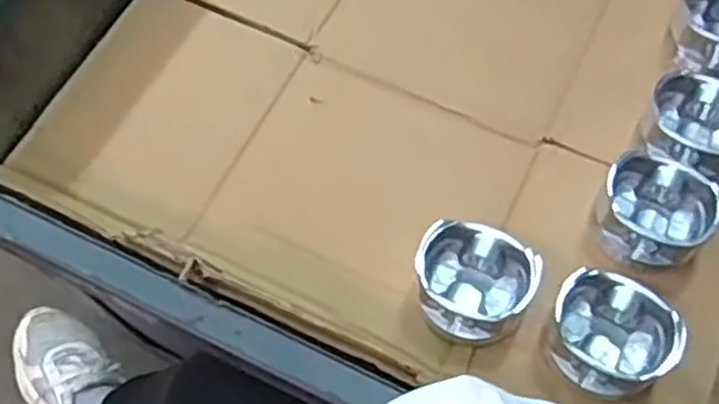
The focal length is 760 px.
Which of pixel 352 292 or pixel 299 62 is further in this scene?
pixel 299 62

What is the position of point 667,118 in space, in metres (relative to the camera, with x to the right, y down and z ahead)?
(0.229, -0.062, 0.569)

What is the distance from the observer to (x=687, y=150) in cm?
53.1

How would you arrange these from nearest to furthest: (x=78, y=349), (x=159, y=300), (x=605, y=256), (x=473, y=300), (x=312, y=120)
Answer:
1. (x=159, y=300)
2. (x=473, y=300)
3. (x=605, y=256)
4. (x=312, y=120)
5. (x=78, y=349)

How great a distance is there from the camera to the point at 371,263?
53.8 centimetres

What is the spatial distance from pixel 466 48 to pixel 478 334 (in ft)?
0.832

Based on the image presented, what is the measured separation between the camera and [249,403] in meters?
0.483

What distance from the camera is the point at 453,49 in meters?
0.632

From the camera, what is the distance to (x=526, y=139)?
0.574 metres

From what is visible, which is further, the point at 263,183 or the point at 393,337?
the point at 263,183

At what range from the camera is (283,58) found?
61.7 centimetres

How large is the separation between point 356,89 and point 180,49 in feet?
0.500

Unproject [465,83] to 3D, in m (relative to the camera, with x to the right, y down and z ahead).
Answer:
(0.084, -0.093, 0.604)

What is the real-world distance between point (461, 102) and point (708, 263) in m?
0.212

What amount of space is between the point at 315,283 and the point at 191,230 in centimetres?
10.1

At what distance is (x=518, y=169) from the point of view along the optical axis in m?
0.564

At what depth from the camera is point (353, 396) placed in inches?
15.23

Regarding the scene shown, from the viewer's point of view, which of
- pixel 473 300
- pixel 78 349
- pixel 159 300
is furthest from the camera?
pixel 78 349

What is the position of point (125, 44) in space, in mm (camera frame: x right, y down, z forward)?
(-192, -129, 628)

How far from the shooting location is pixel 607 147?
2.242 ft

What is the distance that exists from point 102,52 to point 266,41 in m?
0.136

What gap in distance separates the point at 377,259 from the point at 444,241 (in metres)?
0.051

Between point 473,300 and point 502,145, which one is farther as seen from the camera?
point 502,145
